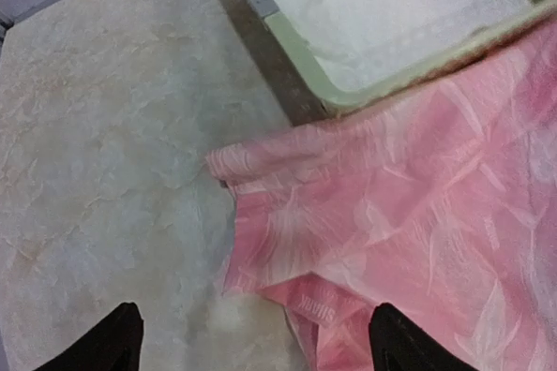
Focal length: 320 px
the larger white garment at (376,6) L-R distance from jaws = 9.2 cm right
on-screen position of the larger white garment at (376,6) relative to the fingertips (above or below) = above
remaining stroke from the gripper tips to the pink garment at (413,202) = 9.1 cm
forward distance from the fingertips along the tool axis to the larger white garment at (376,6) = 18.1 cm
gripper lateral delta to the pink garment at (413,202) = 9.8 cm right
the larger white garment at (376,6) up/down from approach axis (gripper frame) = 10.5 cm up
